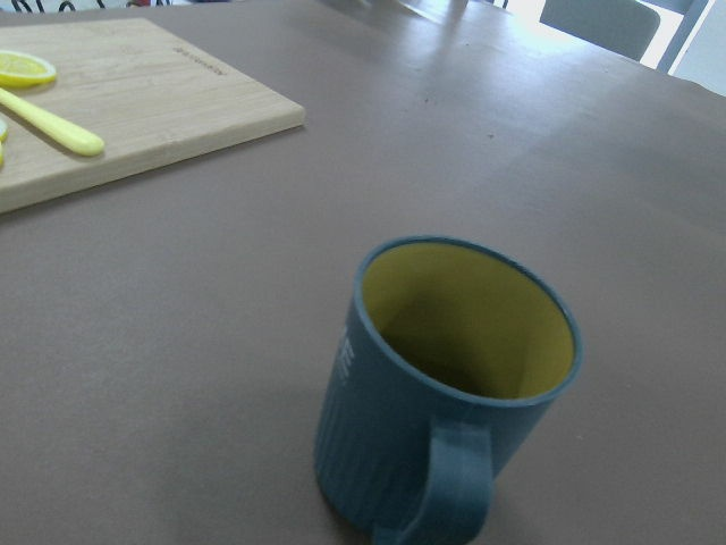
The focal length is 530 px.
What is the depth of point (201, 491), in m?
0.209
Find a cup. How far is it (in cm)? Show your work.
Pixel: (459, 346)
Edges: (346, 518), (506, 257)
Span in pixels = √((506 − 346)² + (518 − 257)²) = 306 px
True span ≈ 11.9 cm
Depth = focal length × true span ÷ span in pixels = 530 × 11.9 ÷ 306 = 20.6 cm
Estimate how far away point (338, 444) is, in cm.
19.6
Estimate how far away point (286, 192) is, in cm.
39.6
